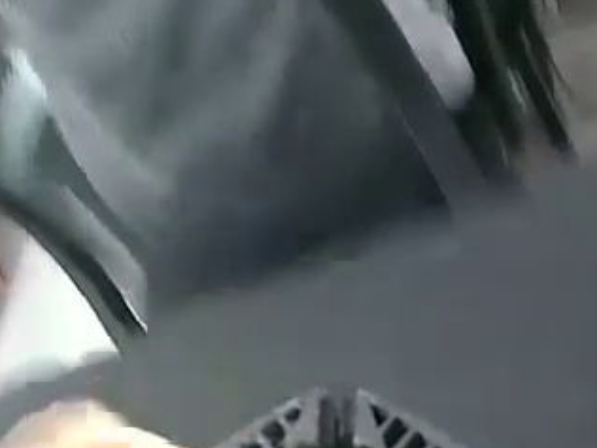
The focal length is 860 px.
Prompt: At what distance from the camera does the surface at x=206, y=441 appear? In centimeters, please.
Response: 45.2

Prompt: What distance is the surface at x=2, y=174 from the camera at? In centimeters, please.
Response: 73.4

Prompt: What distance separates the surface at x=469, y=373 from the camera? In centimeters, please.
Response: 38.2

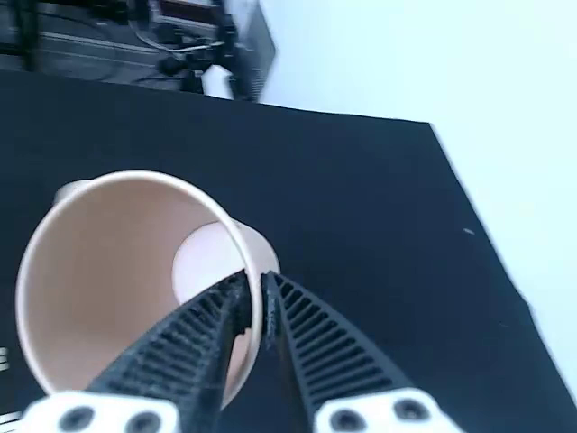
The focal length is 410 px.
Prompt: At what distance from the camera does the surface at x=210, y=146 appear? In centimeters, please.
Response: 43.1

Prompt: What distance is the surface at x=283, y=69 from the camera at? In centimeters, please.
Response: 95.7

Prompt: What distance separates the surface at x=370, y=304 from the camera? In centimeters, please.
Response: 39.2

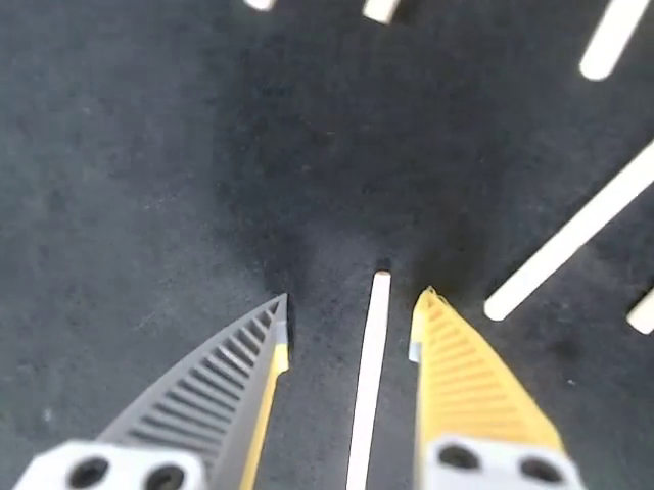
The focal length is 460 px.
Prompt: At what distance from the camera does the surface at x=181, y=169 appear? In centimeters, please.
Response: 12.2

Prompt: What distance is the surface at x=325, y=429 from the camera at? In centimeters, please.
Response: 14.8

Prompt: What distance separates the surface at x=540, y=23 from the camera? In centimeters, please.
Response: 9.8

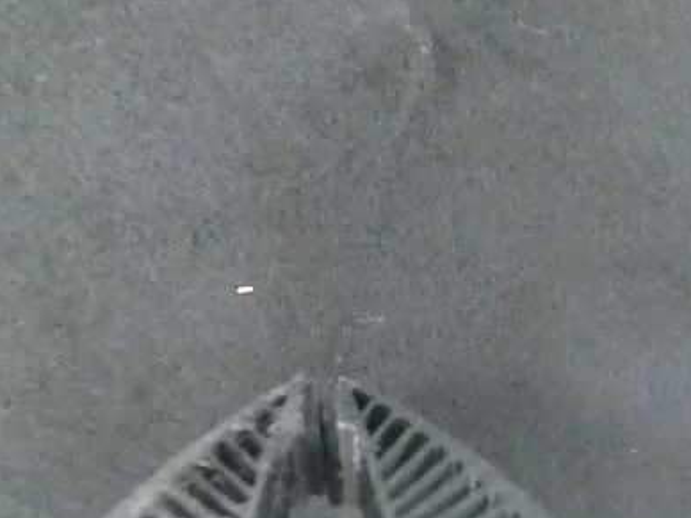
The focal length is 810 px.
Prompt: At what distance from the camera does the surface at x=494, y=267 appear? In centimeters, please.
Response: 14.9

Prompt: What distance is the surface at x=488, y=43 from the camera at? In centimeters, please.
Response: 15.3

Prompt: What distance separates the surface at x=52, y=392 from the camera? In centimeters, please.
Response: 13.9

